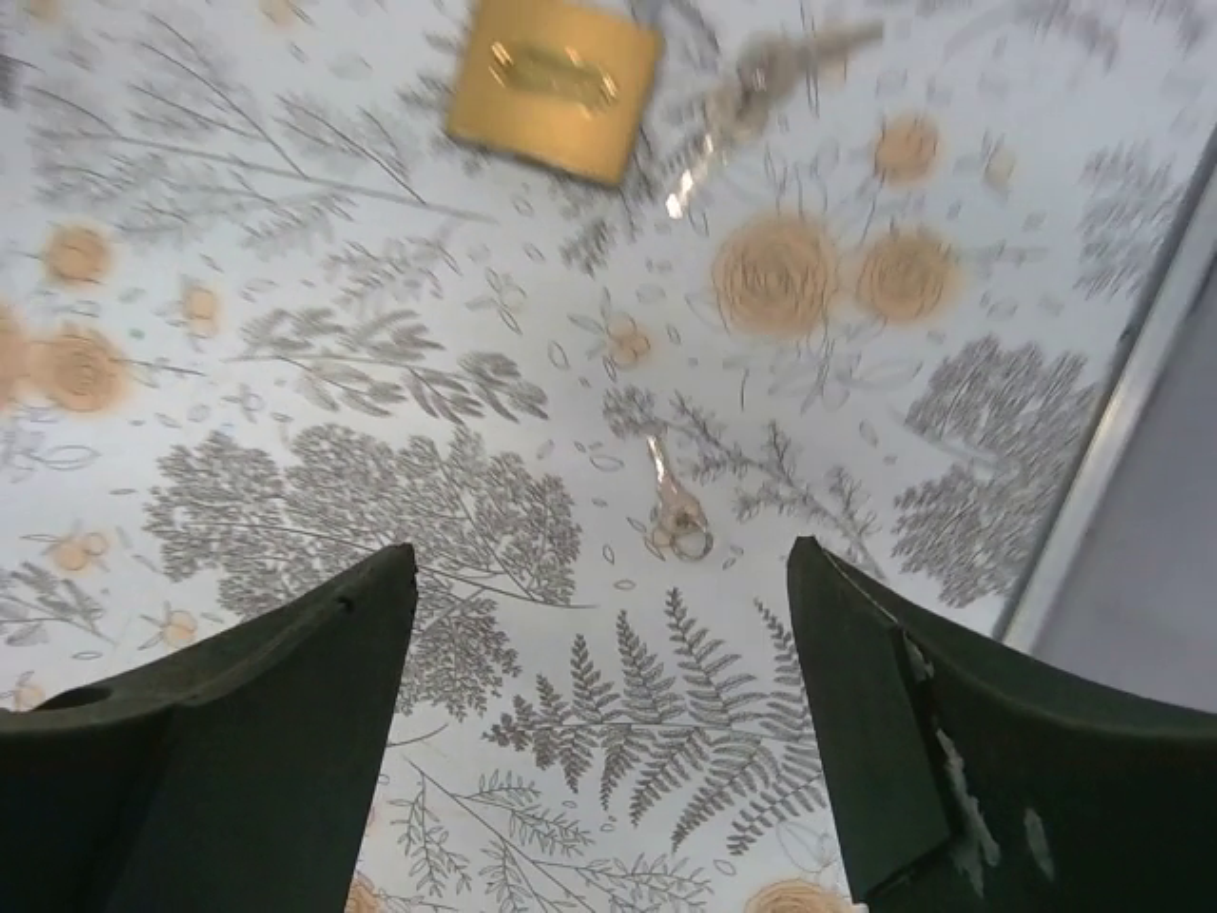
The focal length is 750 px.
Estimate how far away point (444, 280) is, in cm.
24.5
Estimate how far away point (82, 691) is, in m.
0.079
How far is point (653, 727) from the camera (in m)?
0.269
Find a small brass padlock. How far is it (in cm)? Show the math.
Pixel: (556, 80)
Edge pixels: (467, 56), (641, 109)
Size in pixels = sqrt((641 - 467)^2 + (109 - 56)^2) = 182 px
Actual size ≈ 5.5 cm
Distance from the camera = focal length * actual size / size in pixels = 750 * 5.5 / 182 = 22.7 cm
